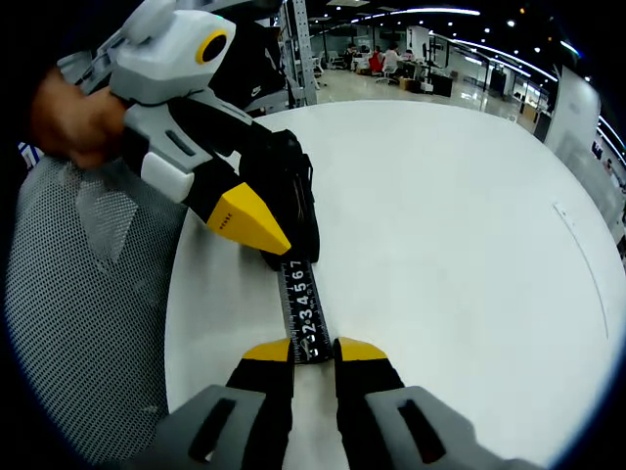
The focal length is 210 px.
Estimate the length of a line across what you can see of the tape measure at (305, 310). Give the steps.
Actual size ~ 2.4 cm
Edge pixels: (285, 316), (321, 307)
Size in pixels = sqrt((321 - 285)**2 + (316 - 307)**2) = 37 px
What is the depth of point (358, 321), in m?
0.132
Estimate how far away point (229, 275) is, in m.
0.164
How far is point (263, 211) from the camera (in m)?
0.110
